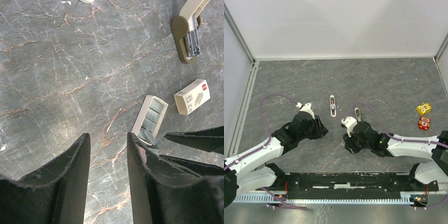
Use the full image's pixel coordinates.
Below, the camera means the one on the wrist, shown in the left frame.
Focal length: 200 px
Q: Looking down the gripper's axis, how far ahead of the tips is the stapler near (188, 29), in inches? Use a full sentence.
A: The axial distance from the jaws to the stapler near (188, 29) is 6.1 in.
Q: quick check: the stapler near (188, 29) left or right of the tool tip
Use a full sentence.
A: Aligning the TCP with the stapler near (188, 29) requires a shift to the right.
